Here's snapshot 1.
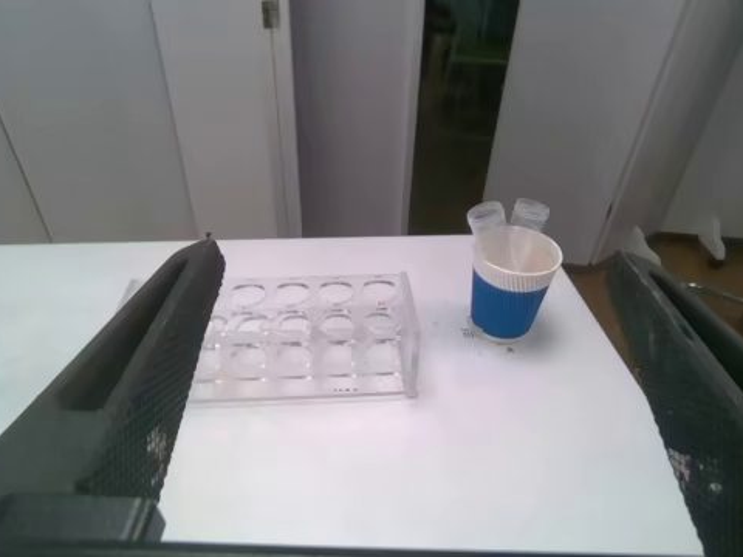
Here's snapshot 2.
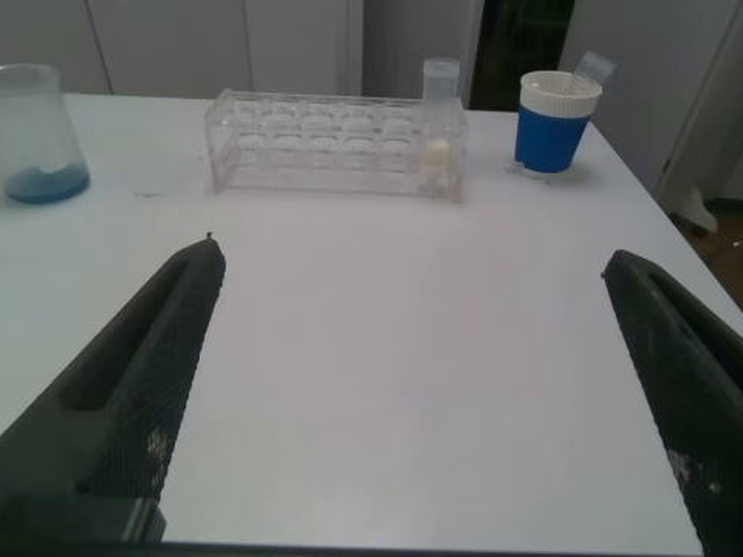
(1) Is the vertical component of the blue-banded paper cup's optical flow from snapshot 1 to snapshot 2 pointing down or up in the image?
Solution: Up
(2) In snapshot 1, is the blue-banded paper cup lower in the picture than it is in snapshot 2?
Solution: Yes
